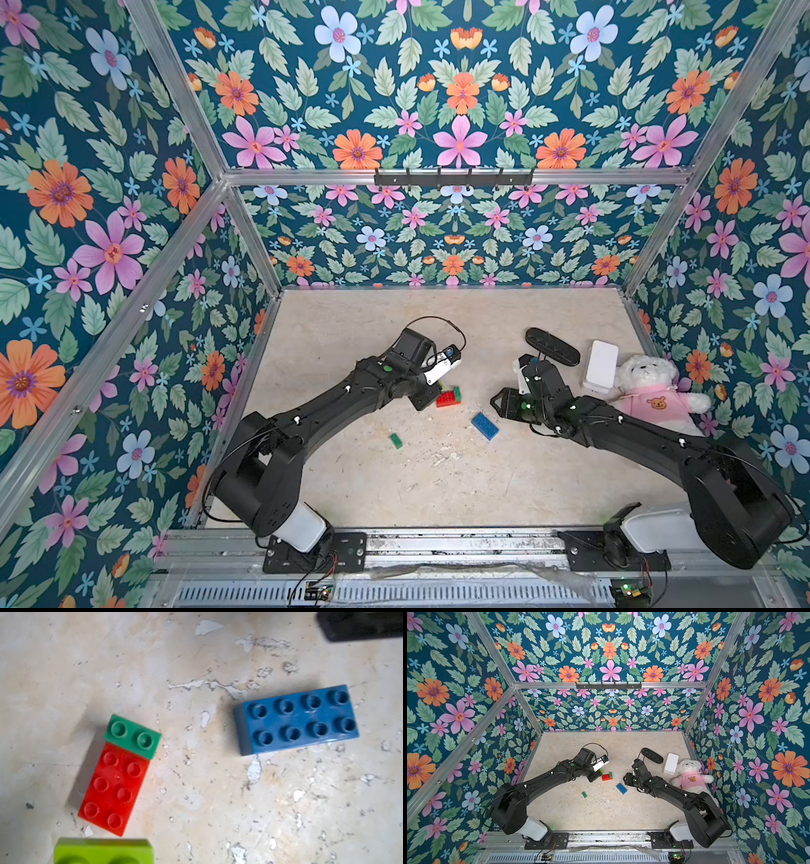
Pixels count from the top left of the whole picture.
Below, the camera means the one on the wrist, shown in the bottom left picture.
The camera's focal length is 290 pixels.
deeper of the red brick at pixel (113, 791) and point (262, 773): point (262, 773)
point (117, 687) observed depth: 206 mm
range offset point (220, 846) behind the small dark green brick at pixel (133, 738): 28 mm
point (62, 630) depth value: 202 mm
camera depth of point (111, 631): 210 mm
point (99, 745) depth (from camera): 197 mm
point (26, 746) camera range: 185 mm
